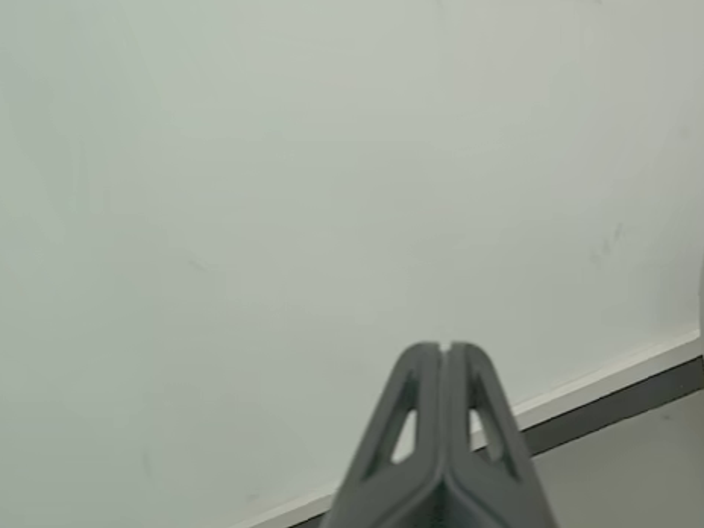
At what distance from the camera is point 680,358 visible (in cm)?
72.6

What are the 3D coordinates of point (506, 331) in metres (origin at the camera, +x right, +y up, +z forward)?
(0.156, -0.069, 0.744)

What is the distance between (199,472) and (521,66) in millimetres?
573

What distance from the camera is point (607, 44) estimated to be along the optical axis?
613 millimetres

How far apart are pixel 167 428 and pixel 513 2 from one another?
57.2 centimetres

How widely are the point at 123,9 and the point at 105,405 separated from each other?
41.7 centimetres

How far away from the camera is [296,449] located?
2.760ft

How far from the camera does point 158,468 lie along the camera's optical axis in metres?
0.87

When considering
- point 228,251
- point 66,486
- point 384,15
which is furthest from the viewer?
point 66,486

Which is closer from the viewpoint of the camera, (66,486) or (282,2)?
(282,2)

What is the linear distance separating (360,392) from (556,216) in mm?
285

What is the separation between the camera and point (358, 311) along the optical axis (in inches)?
29.63

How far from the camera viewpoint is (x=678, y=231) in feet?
2.22

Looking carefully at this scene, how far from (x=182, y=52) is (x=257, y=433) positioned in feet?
1.34

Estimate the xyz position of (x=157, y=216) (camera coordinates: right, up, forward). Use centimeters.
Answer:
(-18.2, 4.3, 72.8)

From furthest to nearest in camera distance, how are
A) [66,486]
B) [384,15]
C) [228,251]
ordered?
1. [66,486]
2. [228,251]
3. [384,15]

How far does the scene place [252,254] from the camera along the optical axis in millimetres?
736

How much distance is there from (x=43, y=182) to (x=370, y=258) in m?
0.31

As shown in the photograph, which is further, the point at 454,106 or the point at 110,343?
the point at 110,343

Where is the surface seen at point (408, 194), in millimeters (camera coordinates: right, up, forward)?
(52, 64, 692)

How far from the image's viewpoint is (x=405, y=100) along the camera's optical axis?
65.4cm

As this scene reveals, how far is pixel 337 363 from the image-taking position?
0.78 metres
